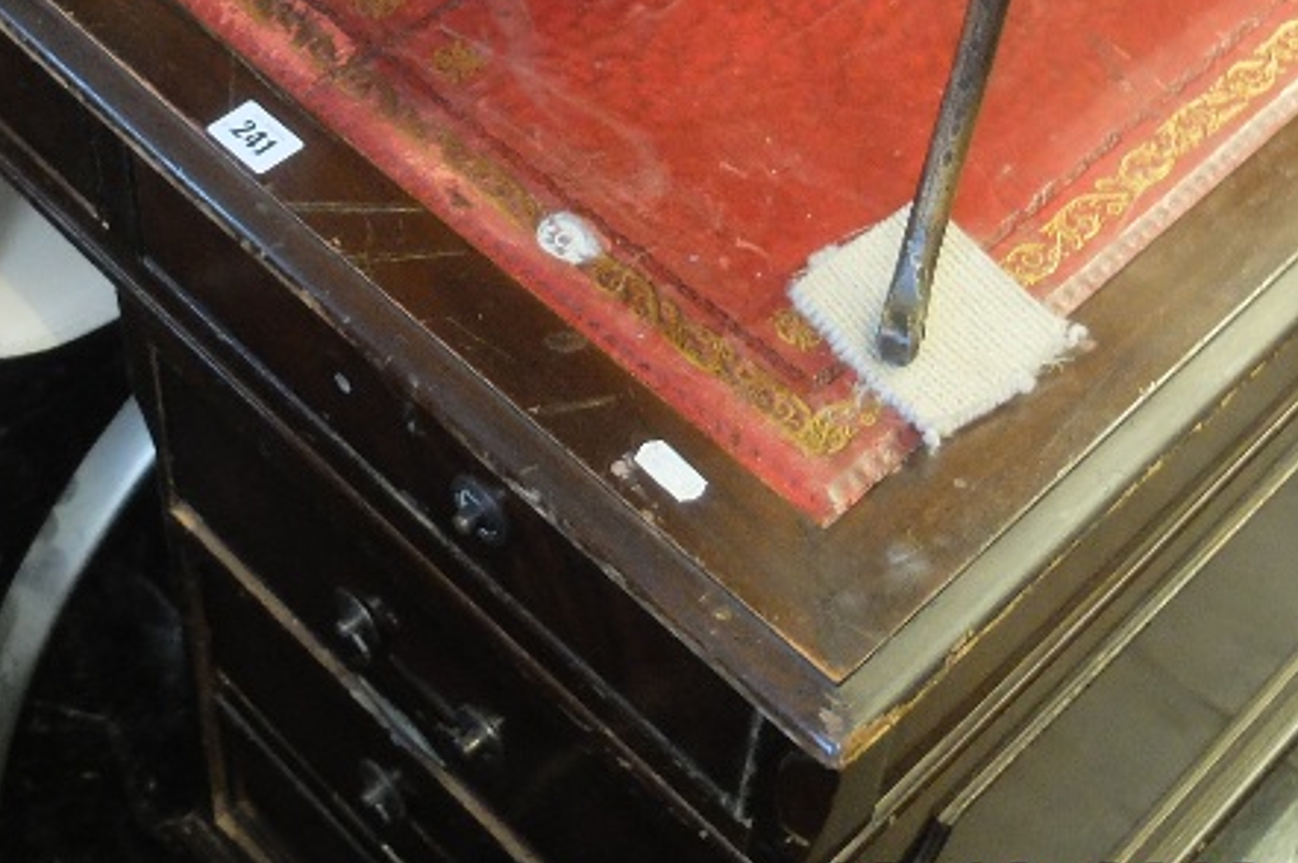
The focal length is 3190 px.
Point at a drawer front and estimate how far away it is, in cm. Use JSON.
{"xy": [462, 512], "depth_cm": 111.9}
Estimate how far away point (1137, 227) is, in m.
1.12
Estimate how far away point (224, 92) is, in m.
1.18
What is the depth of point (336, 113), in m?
1.17
